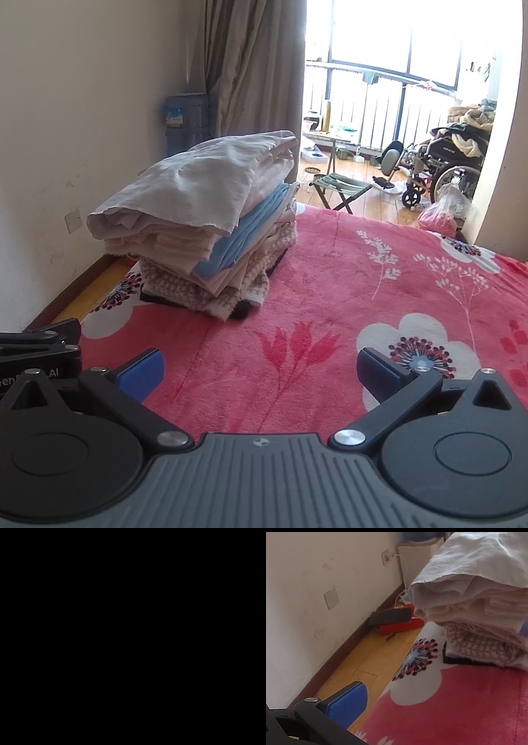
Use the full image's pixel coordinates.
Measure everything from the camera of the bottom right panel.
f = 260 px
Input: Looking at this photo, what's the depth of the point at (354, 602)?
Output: 144 centimetres
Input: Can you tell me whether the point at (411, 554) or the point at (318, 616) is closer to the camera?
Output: the point at (318, 616)
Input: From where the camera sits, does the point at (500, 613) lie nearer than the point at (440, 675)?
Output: yep
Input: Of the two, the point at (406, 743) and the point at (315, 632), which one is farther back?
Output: the point at (315, 632)
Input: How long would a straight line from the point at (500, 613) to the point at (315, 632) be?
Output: 107 centimetres
